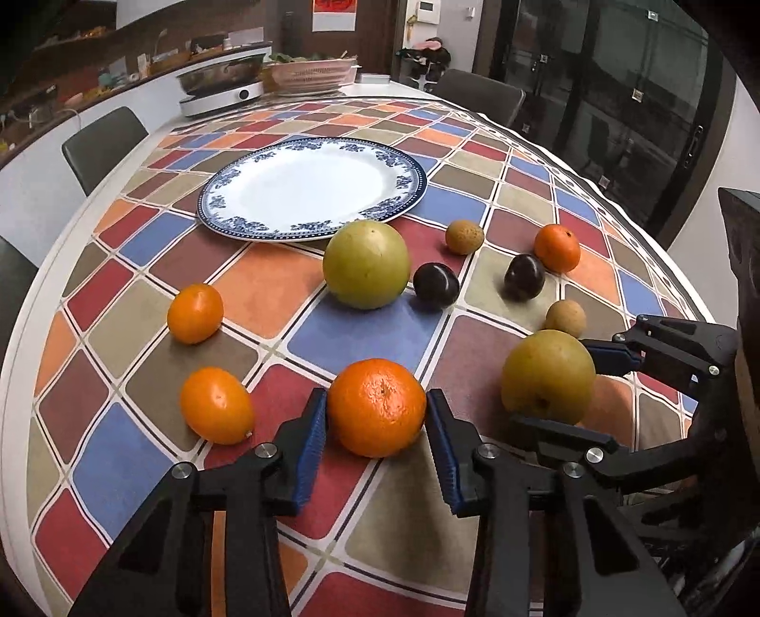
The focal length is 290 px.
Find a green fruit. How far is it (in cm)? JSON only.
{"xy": [365, 264], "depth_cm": 14.2}
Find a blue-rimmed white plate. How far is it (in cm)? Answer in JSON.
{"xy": [297, 189], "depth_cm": 24.3}
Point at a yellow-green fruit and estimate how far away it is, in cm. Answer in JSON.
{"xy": [547, 373], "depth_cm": 10.4}
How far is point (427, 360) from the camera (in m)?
0.151
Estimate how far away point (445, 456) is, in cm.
8.0
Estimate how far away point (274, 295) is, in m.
0.171
